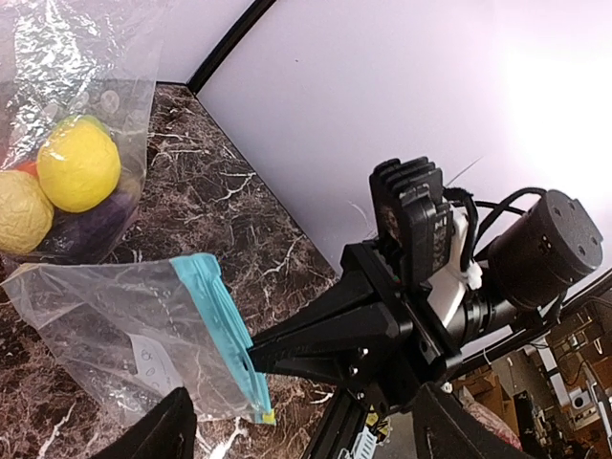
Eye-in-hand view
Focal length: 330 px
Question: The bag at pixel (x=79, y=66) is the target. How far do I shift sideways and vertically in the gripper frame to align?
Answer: left: 15.7 cm / up: 12.1 cm

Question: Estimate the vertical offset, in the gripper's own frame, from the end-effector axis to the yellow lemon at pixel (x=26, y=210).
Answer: up: 2.0 cm

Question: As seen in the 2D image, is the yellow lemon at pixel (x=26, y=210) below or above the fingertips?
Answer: above

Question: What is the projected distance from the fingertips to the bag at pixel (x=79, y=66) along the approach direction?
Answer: 14.4 cm

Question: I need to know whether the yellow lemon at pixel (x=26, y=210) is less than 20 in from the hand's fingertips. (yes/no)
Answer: yes

